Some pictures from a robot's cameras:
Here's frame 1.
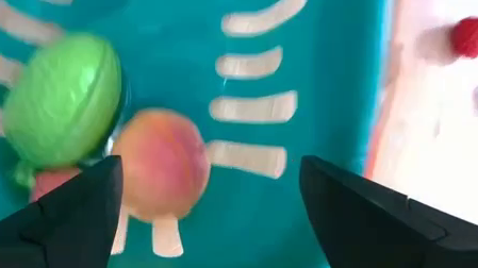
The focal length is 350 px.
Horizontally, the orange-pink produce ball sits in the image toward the left.
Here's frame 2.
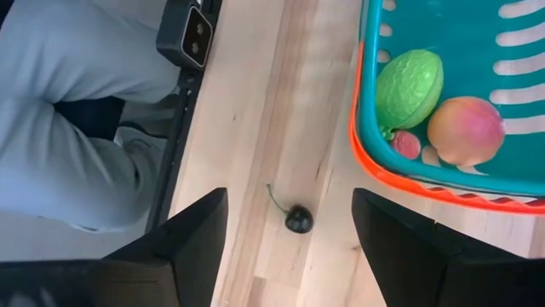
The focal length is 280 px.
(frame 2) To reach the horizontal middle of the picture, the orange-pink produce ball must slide left.
